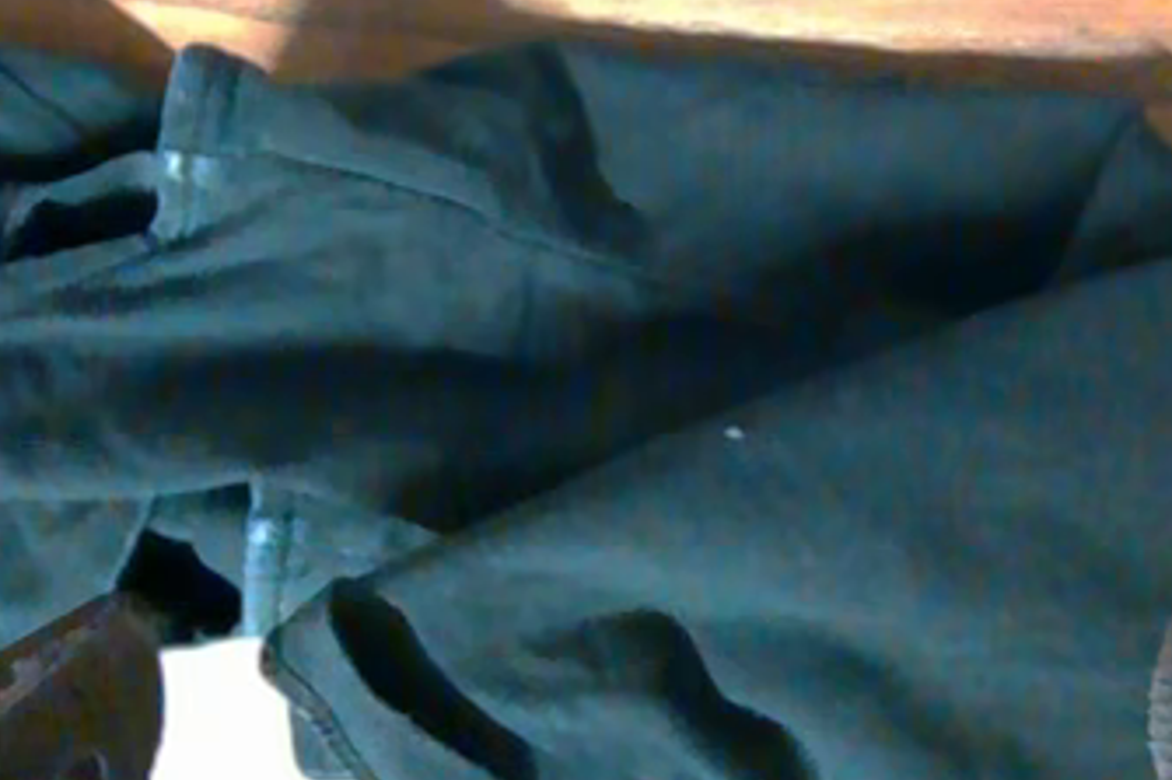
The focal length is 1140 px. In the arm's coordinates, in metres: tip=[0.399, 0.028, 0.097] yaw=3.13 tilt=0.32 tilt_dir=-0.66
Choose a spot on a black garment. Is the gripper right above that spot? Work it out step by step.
Black garment: at (655, 390)
Going straight down, the gripper lands at: (810, 356)
Error right in the picture ≈ -0.024 m
Error up in the picture ≈ -0.006 m
Picture right, in the arm's axes = (cos(yaw), sin(yaw)) = (cos(3.13), sin(3.13)) = (-1.000, 0.012)
Picture up, in the arm's axes = (-sin(yaw), cos(yaw)) = (-0.012, -1.000)
Move = error right * picture right + error up * picture up = -0.024 * (-1.000, 0.012) + (-0.006) * (-0.012, -1.000) = (0.024, 0.006) m
Goal = tip + move = (0.399, 0.028) + (0.024, 0.006) = (0.423, 0.034) m
Length of the move = sqrt(0.024^2 + 0.006^2) = 0.025 m
Lined up (within 0.02 m)? 0.025 >= 0.02, so no
